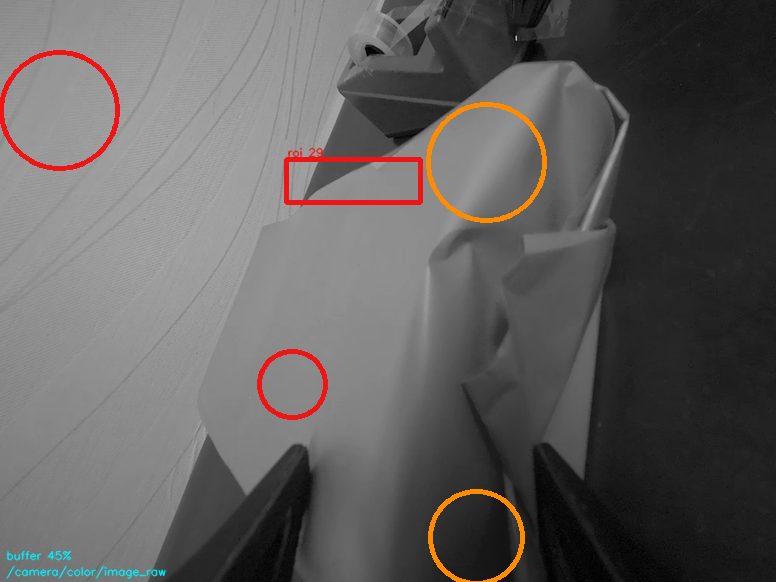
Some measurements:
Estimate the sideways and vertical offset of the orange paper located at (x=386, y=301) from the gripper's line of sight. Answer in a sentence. Move 0.007m to the left and 0.046m up to align with the orange paper located at (x=386, y=301).
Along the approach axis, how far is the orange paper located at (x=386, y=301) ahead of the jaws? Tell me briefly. Approx. 0.011m.
